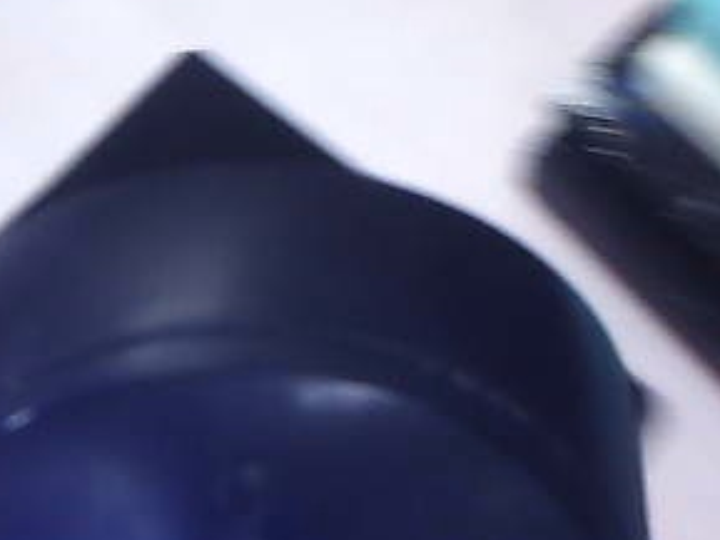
1. Can you tell how far the spot at pixel [372, 511] is from the camera, in mm?
73
2. What is the distance between the spot at pixel [372, 511] and the spot at pixel [526, 531], measured point to point, in mm?
11
3. From where the camera sits, does the spot at pixel [173, 347] lie nearer than the spot at pixel [524, 80]?
yes
